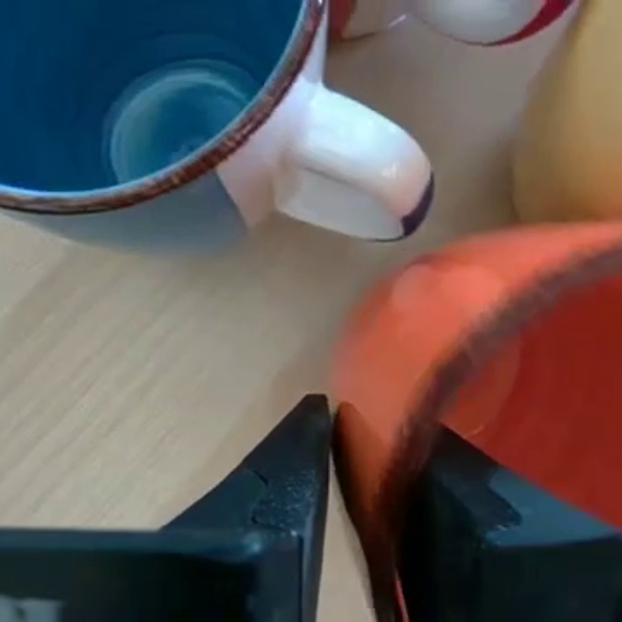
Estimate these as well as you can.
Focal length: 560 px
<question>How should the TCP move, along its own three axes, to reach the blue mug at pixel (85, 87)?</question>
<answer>left 0.073 m, up 0.063 m and forward 0.080 m</answer>
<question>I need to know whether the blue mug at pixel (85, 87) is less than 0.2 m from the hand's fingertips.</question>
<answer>yes</answer>
